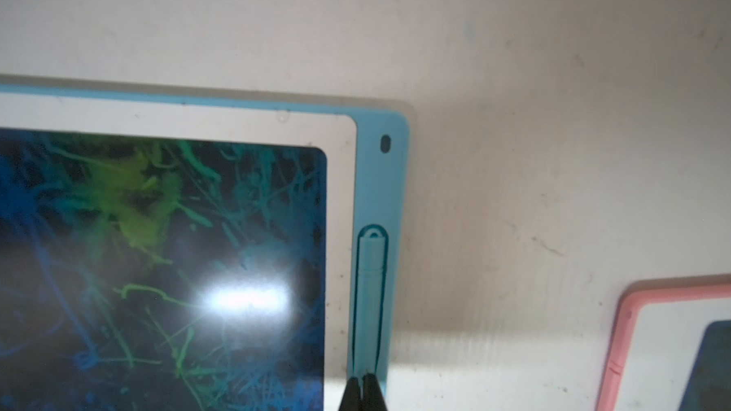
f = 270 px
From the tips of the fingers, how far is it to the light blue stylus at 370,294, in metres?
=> 0.033
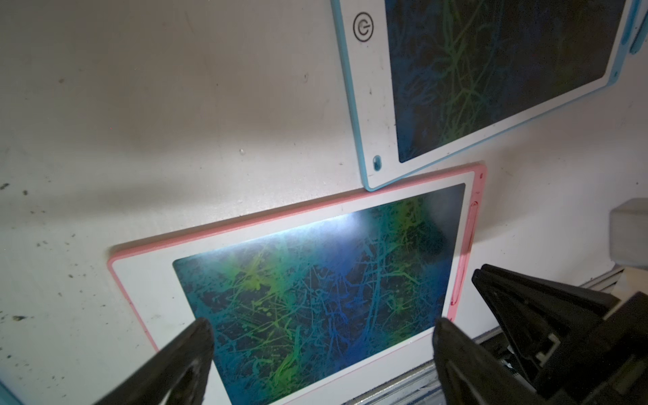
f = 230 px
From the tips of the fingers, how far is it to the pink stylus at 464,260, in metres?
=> 0.217
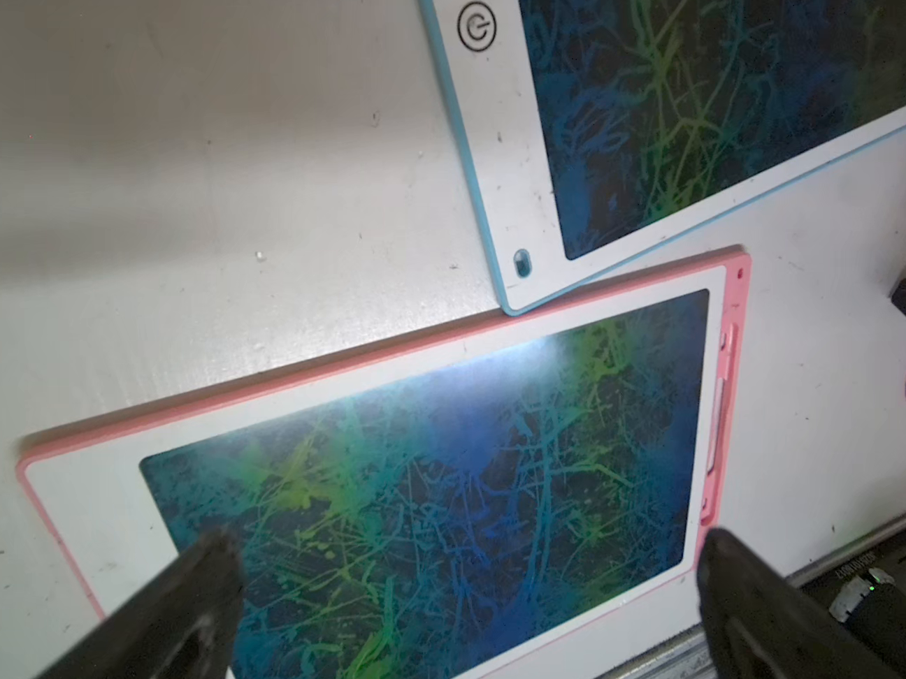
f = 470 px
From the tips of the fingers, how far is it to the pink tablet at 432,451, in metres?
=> 0.099
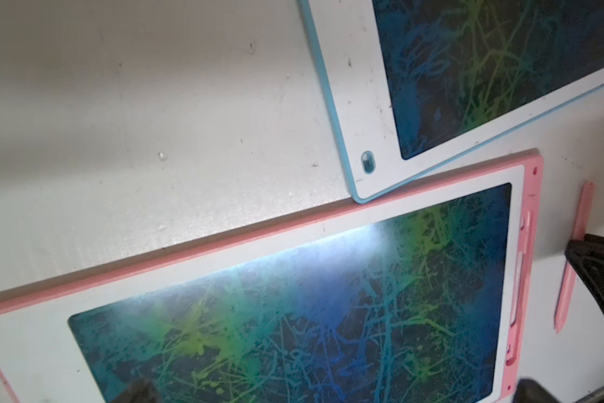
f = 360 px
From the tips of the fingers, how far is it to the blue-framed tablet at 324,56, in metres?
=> 0.122
